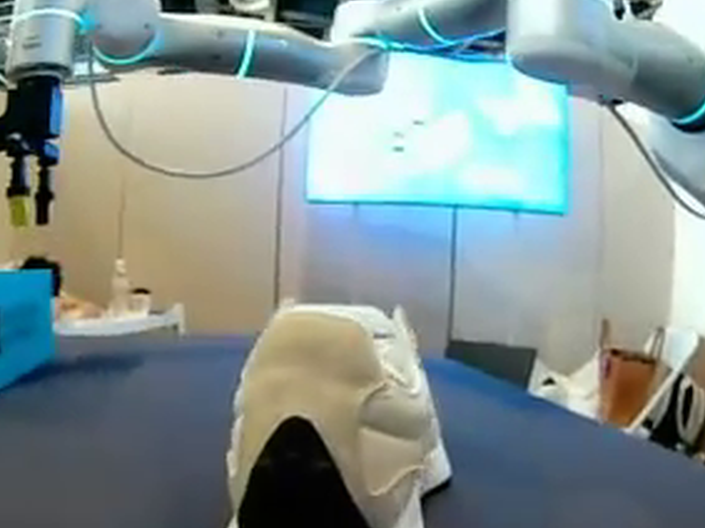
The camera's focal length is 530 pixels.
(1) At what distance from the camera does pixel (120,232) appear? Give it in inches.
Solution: 96.2 in
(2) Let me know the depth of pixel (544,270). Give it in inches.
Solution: 95.1 in
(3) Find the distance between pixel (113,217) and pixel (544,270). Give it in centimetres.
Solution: 211.8 cm
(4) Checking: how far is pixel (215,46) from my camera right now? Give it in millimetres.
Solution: 731 mm
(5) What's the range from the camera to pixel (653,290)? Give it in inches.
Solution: 104.5 in
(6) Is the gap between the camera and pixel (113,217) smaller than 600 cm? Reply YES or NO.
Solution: YES
